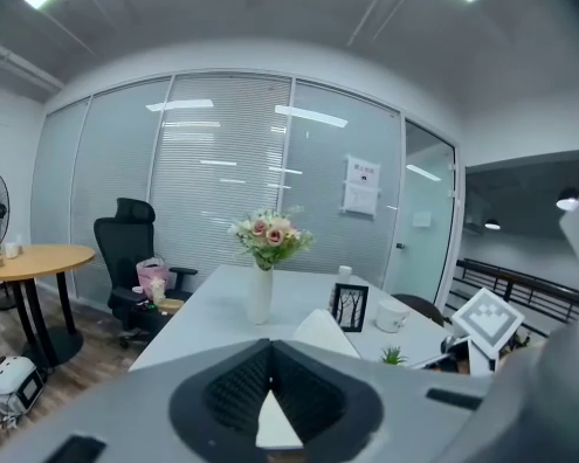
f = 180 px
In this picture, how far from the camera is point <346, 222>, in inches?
58.6in.
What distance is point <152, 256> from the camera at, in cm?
114.1cm.
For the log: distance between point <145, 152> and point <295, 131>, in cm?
127.6cm.
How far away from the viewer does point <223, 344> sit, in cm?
36.2cm.
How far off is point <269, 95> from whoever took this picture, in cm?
133.8cm.
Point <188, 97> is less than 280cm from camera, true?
Yep.
